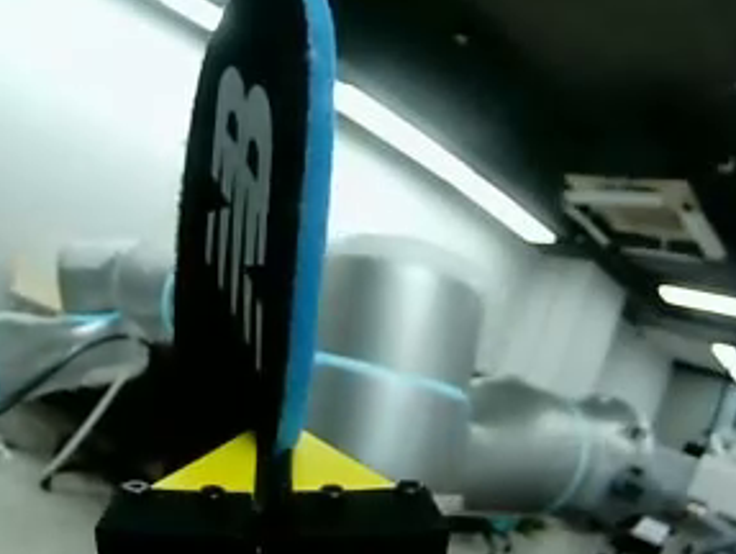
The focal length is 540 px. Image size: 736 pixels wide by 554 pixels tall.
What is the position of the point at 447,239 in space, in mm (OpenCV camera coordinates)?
(616, -279, 4148)

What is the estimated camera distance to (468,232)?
13.901ft

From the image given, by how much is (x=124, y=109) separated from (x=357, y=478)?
3.061m

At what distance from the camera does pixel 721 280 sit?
3870 millimetres

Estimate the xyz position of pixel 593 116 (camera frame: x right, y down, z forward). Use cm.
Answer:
(163.3, -108.2, 349.2)

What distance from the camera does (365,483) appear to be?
4.01 inches

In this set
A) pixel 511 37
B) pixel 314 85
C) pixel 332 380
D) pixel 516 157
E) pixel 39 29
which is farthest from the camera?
pixel 516 157

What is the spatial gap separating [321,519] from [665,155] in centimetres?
396.9

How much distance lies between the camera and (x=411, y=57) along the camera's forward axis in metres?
3.377

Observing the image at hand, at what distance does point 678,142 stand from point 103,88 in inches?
144.26

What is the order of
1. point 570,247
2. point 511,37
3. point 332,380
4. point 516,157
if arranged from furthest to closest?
1. point 570,247
2. point 516,157
3. point 511,37
4. point 332,380

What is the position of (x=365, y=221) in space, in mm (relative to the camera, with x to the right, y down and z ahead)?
(-16, -378, 3726)

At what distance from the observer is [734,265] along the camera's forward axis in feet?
11.654

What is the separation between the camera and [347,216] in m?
3.640

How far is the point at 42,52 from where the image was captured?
7.719 feet

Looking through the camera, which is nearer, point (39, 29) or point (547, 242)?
point (39, 29)

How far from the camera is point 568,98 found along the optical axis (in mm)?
3454

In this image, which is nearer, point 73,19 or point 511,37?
point 73,19

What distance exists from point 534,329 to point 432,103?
215.6 centimetres

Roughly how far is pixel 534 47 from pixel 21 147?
10.159 ft

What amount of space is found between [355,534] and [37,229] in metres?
3.022

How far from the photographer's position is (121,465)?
2274mm

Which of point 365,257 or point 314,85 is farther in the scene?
point 365,257
